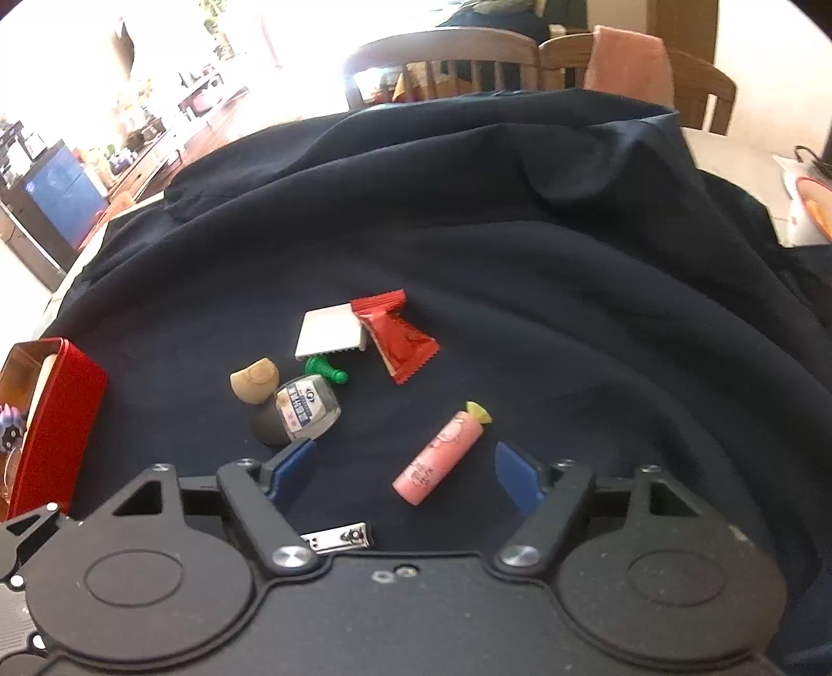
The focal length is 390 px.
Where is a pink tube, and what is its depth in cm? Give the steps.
Pixel: (440, 458)
Edge pixels: (401, 497), (484, 409)
Span in pixels = √((484 - 401)² + (497 - 409)²) = 121 px
Physical span ≈ 6.0 cm
Depth = focal length · physical span / span in pixels = 390 · 6.0 / 121 = 19.3 cm
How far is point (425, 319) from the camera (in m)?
0.234
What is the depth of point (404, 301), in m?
0.237
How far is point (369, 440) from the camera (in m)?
0.205
